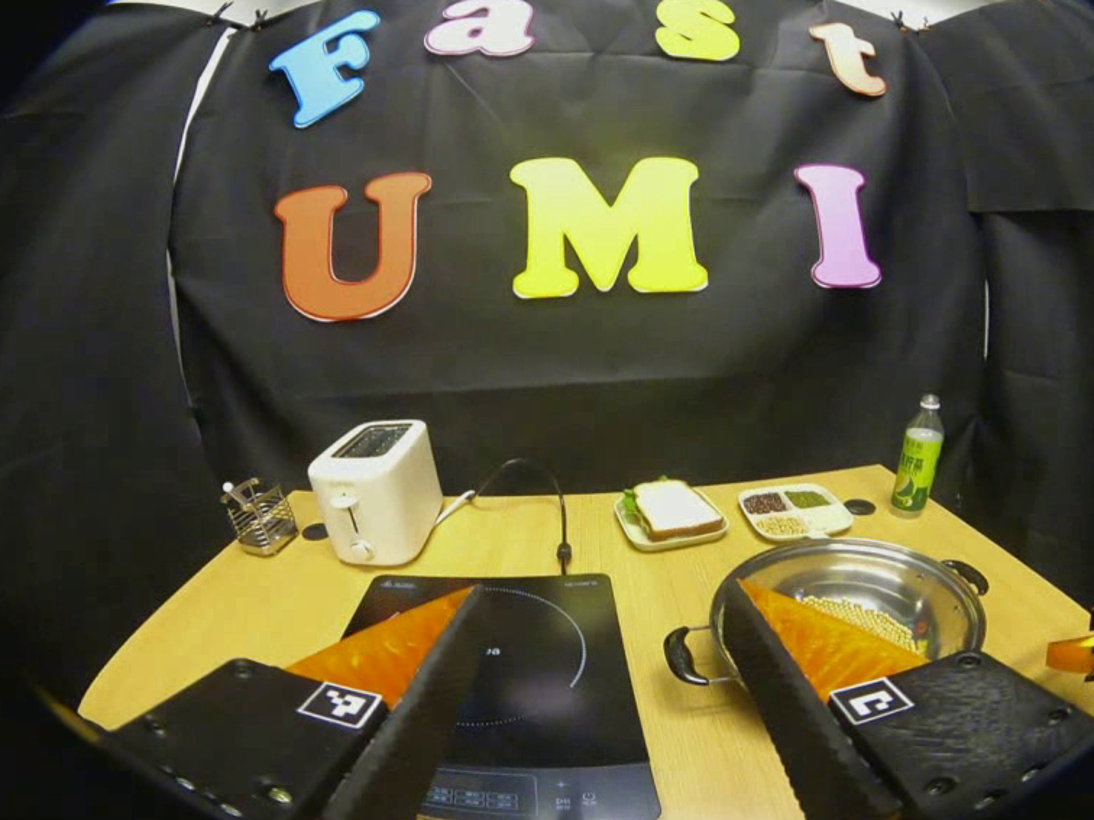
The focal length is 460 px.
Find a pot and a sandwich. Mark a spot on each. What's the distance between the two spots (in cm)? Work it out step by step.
Pot: pixel (879, 574), depth ≈ 39.4 cm
Sandwich: pixel (666, 506), depth ≈ 60.3 cm
Offset across the image ≈ 21.2 cm
Depth offset = 60.3 - 39.4 = 20.9 cm
Total distance = sqrt(offset across the image^2 + depth offset^2) = sqrt(21.2^2 + 20.9^2) = 29.8 cm
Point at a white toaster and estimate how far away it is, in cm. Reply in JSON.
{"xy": [376, 470], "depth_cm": 46.8}
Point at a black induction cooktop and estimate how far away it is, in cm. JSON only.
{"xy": [550, 658], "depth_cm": 32.4}
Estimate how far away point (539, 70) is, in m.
0.647
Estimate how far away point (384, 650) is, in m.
0.093
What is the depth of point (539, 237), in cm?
72.2
